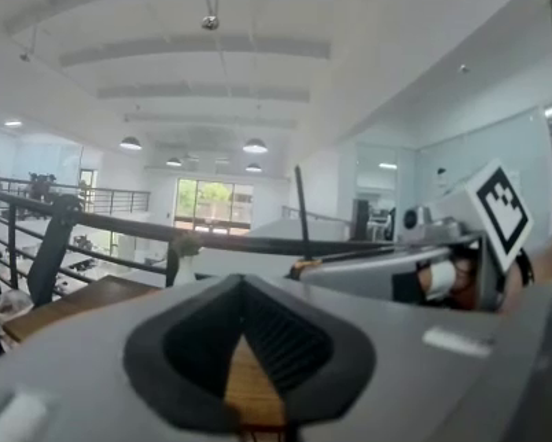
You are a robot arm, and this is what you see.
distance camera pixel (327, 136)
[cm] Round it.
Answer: Looks like 337 cm.
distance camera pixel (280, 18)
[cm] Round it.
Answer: Looks like 211 cm.
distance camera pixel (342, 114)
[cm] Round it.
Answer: Looks like 273 cm.
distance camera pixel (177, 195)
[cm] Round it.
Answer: Looks like 590 cm.
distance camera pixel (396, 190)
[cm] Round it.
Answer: Looks like 383 cm.
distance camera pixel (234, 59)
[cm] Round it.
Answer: Looks like 301 cm.
